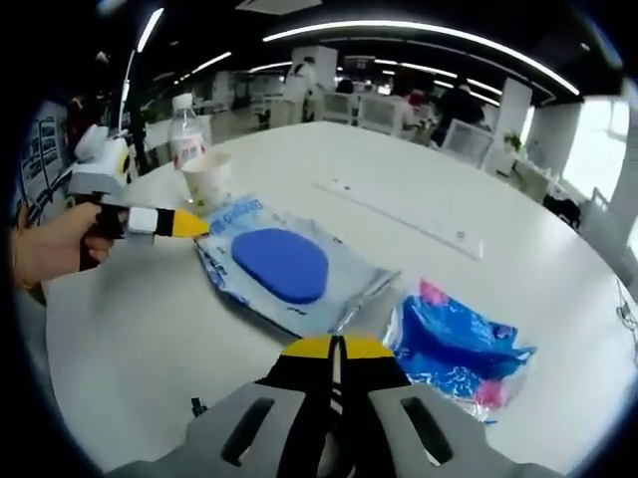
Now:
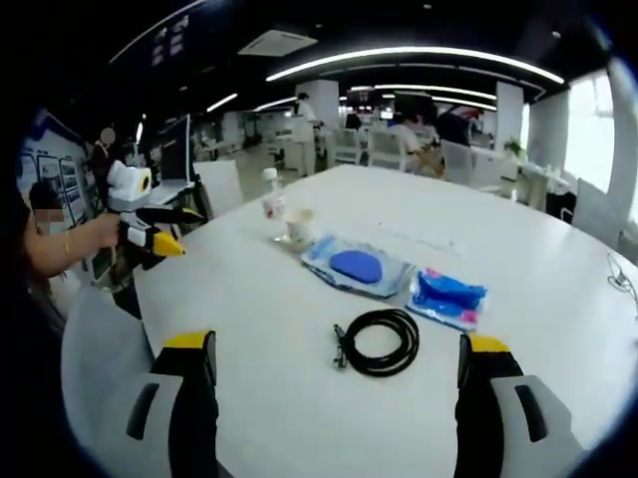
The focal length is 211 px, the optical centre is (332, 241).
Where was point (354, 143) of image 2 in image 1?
[346, 110]
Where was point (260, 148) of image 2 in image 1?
[249, 110]
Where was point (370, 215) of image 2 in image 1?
[336, 176]
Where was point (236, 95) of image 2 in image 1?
[230, 53]
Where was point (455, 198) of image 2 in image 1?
[458, 175]
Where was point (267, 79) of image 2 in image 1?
[264, 39]
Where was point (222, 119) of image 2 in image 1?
[214, 78]
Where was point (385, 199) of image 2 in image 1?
[363, 159]
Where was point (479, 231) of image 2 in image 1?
[495, 223]
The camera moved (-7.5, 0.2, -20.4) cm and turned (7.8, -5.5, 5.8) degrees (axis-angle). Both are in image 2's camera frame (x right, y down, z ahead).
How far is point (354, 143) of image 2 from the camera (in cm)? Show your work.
Same point in image 1: (346, 110)
Lens distortion: too large to triangulate
Depth: about 279.7 cm
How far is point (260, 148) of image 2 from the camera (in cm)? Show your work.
Same point in image 1: (249, 110)
Lens distortion: too large to triangulate
Depth: about 461.6 cm
